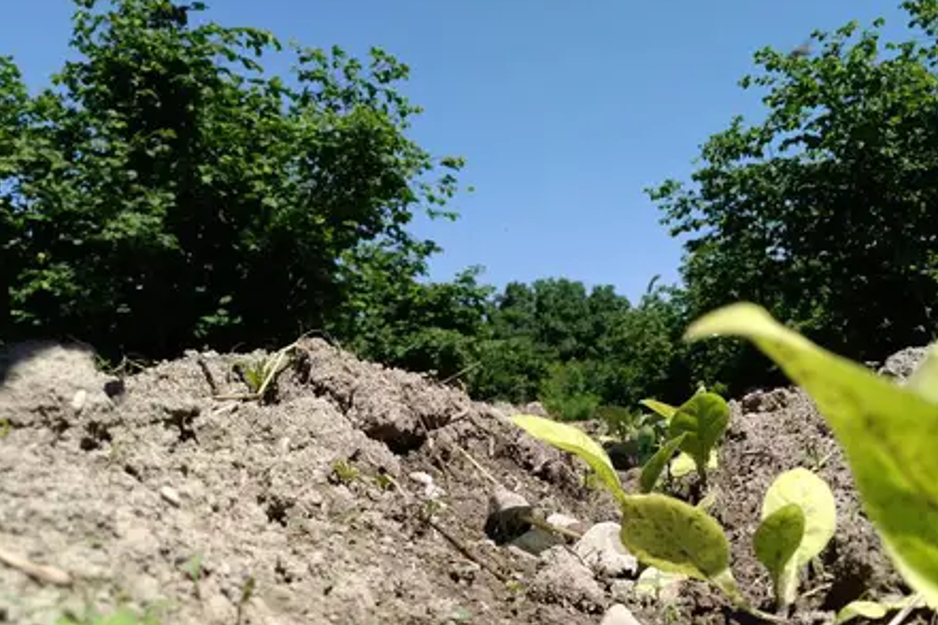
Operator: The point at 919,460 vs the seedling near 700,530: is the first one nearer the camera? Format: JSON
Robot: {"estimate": true}
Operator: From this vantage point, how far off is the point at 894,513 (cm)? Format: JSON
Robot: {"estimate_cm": 22.5}
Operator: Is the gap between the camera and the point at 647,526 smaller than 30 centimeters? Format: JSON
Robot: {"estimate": false}
